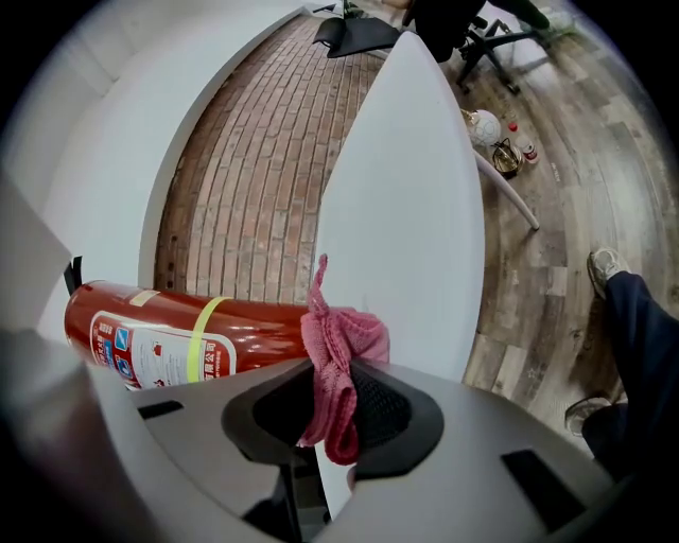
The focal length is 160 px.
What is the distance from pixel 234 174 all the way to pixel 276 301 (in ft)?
1.893

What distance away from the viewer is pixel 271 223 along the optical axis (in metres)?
0.596

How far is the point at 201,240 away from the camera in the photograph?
533 mm

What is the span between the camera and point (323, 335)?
0.100 meters

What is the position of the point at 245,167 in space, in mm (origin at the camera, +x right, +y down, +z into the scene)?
(-387, -490, 549)

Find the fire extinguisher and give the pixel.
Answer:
(160,331)

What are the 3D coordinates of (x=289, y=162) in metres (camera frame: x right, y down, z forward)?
(-0.203, -0.515, 0.590)

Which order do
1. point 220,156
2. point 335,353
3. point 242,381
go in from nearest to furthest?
1. point 242,381
2. point 335,353
3. point 220,156

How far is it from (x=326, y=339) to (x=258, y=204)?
669 millimetres

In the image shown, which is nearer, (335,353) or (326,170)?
(335,353)

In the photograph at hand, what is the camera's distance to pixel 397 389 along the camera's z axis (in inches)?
2.44

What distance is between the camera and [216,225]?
545 mm

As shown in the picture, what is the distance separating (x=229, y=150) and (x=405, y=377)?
3.069 feet

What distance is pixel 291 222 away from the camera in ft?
2.016

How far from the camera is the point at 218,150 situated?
507mm

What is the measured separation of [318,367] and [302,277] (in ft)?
1.848

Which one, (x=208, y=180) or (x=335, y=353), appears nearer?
(x=335, y=353)

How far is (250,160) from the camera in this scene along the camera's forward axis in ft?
1.808

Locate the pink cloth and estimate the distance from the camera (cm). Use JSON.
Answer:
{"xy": [344, 339], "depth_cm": 10.1}
